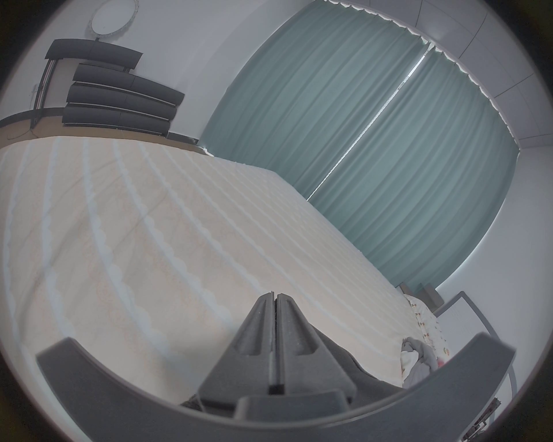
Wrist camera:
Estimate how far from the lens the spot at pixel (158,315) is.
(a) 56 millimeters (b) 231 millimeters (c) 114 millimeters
(c)

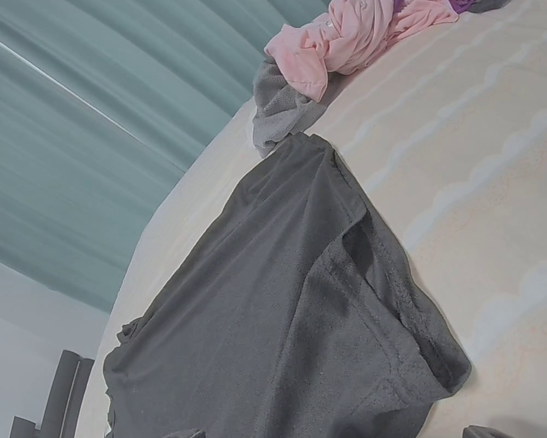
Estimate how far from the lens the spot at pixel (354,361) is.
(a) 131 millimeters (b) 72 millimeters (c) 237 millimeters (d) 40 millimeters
(a)

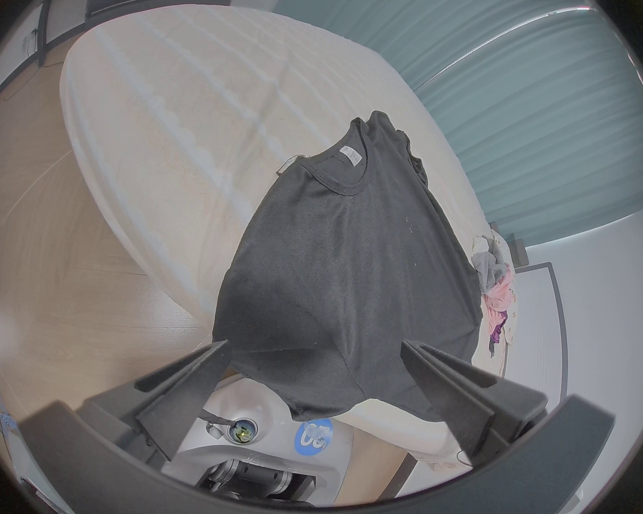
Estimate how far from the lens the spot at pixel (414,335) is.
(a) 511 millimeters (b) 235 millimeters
(b)

